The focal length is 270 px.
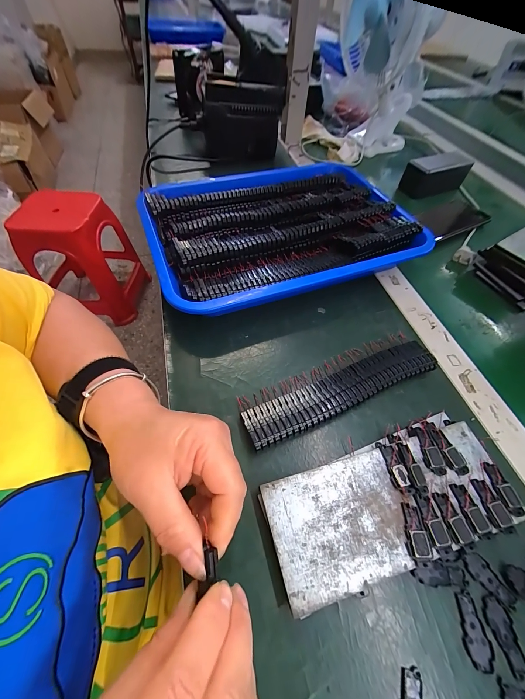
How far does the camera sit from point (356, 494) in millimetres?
214

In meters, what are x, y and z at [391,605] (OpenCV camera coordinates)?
(0.091, 0.180, 0.190)

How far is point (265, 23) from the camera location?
5.042 feet

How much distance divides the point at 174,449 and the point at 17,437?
0.326 ft

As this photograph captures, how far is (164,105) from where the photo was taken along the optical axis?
0.804 meters

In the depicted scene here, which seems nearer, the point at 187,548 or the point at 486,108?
the point at 187,548

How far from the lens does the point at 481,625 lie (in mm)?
186

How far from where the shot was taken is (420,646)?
0.589 ft

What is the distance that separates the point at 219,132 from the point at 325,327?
1.743 feet

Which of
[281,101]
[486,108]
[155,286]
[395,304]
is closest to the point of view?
[395,304]

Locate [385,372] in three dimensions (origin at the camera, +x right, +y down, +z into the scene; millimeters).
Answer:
(126, 24, 278)

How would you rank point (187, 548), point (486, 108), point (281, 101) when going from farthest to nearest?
1. point (486, 108)
2. point (281, 101)
3. point (187, 548)

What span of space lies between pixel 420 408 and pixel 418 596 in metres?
0.152

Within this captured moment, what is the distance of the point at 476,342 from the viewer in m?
0.333

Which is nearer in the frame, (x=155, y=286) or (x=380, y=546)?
(x=380, y=546)

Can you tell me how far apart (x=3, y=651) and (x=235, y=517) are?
0.131 meters

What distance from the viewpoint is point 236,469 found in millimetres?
163

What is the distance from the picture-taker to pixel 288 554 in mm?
190

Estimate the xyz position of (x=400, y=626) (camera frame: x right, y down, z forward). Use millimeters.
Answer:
(94, 189, 184)

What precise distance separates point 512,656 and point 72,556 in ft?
0.964

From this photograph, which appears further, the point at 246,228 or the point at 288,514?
the point at 246,228

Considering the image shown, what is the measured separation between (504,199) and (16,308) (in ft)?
2.533

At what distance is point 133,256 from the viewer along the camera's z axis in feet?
4.819
